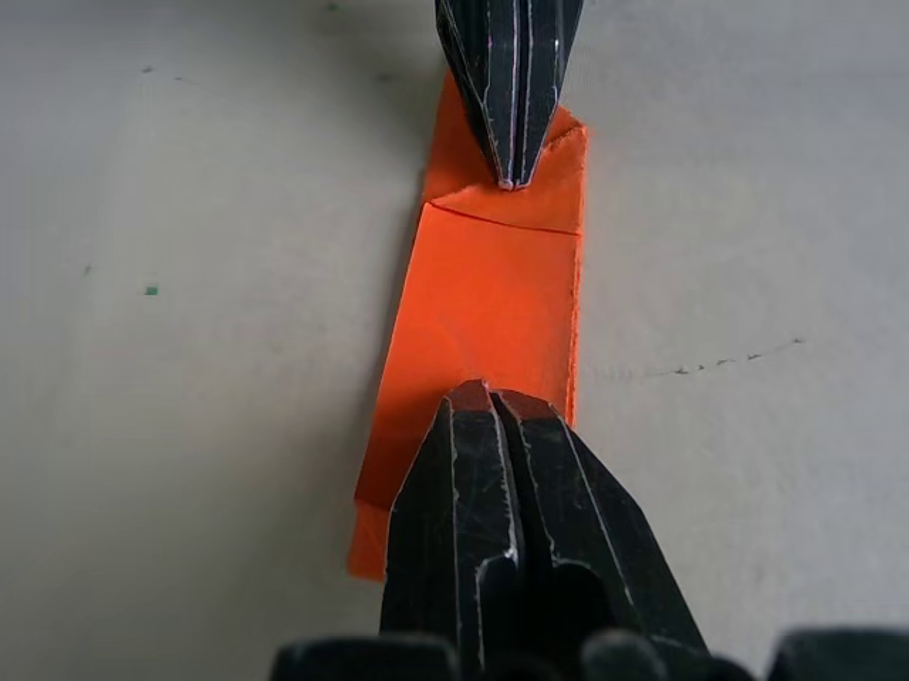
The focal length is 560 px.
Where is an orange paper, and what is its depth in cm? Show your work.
Position in the image: (487, 311)
Endpoints: (395, 324), (575, 363)
Size in the image = √((575 − 395)² + (363 − 324)²) = 184 px
Real size ≈ 3.7 cm
Depth = focal length × real size / size in the image = 560 × 3.7 / 184 = 11.3 cm
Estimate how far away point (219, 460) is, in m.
0.10
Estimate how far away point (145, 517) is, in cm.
9.6
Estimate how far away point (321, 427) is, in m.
0.10
